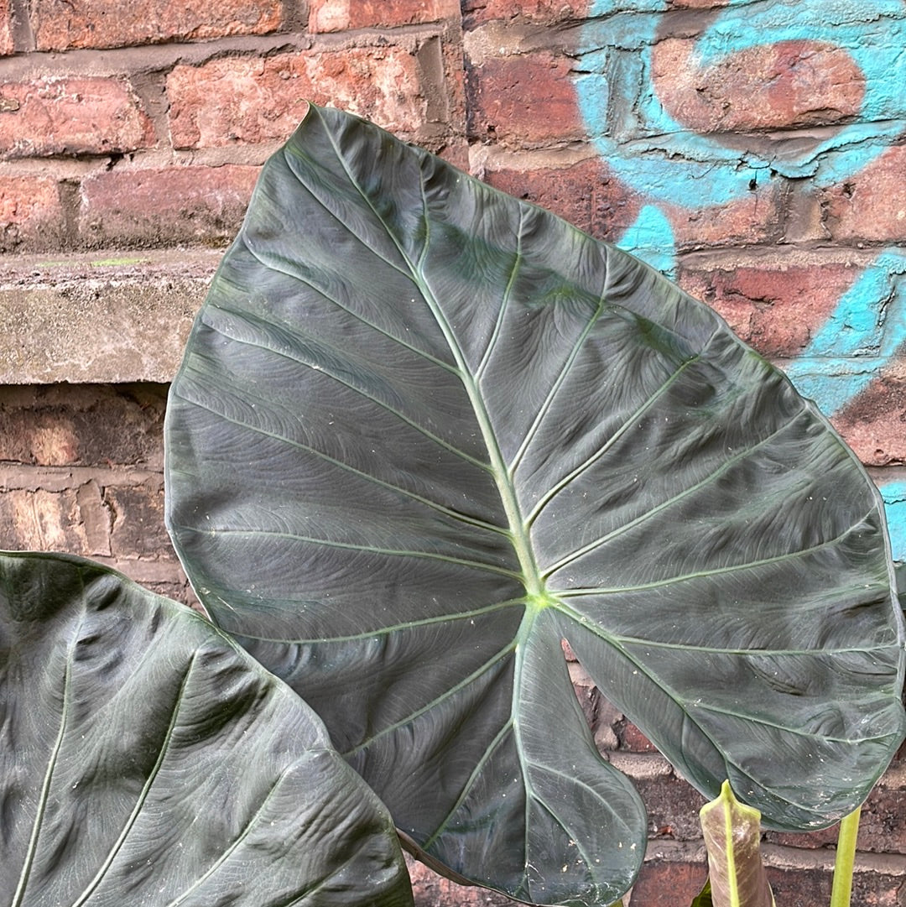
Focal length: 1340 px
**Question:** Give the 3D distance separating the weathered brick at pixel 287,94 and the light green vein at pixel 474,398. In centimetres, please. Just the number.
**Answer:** 50.1

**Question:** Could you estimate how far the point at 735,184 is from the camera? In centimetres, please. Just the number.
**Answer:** 106.4

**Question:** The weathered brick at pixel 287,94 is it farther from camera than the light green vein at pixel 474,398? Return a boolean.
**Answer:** true

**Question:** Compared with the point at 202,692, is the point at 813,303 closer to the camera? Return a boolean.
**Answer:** false

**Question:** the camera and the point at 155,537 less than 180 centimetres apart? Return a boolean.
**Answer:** true

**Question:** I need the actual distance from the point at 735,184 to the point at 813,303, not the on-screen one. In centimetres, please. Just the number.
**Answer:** 11.4

